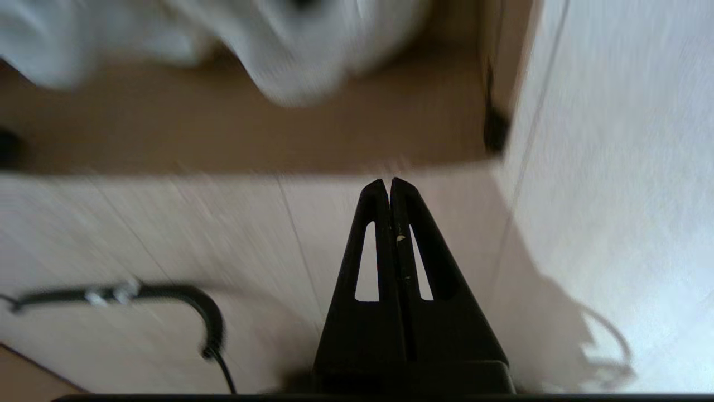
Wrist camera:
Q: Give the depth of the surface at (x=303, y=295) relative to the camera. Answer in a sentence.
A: From the lens, the surface at (x=303, y=295) is about 45.6 centimeters away.
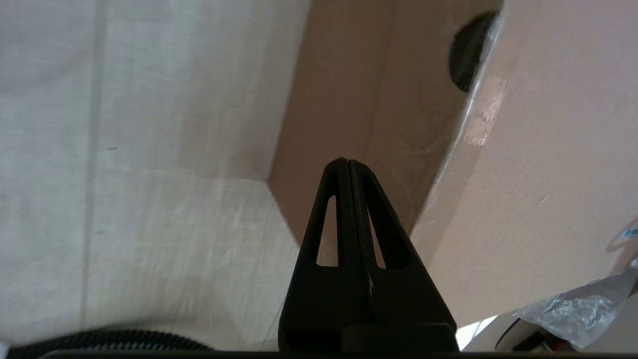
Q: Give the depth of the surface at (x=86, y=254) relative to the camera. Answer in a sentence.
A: From the lens, the surface at (x=86, y=254) is about 26.6 centimeters away.
